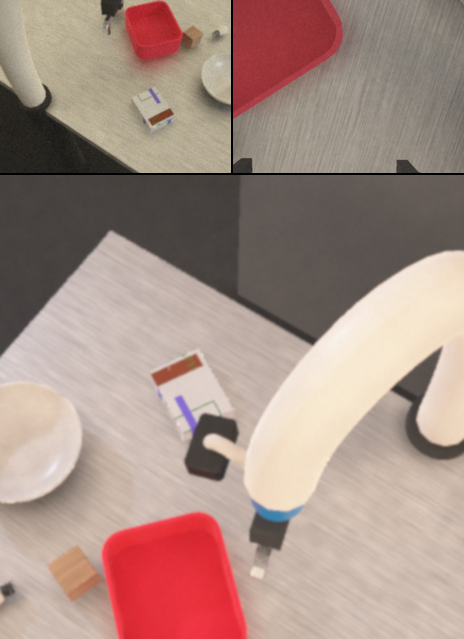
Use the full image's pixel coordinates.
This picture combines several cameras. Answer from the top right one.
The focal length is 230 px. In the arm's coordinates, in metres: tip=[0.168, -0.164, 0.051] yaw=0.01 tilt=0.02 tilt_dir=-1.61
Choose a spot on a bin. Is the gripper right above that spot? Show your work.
Bin: at (237, 27)
Spot straight below the gripper: (332, 110)
Error right in the picture: about -0.101 m
Error up in the picture: about 0.090 m
Picture right, in the arm's axes = (cos(yaw), sin(yaw)) = (cos(0.01), sin(0.01)) = (1.000, 0.010)
Picture up, in the arm's axes = (-sin(yaw), cos(yaw)) = (-0.010, 1.000)
Move = error right * picture right + error up * picture up = -0.101 * (1.000, 0.010) + 0.090 * (-0.010, 1.000) = (-0.102, 0.089) m
New position = tip + move = (0.168, -0.164) + (-0.102, 0.089) = (0.066, -0.075) m
Distance to move = sqrt((-0.102)^2 + 0.089^2) = 0.135 m
Lined up (within 0.02 m)? 0.135 >= 0.02, so no
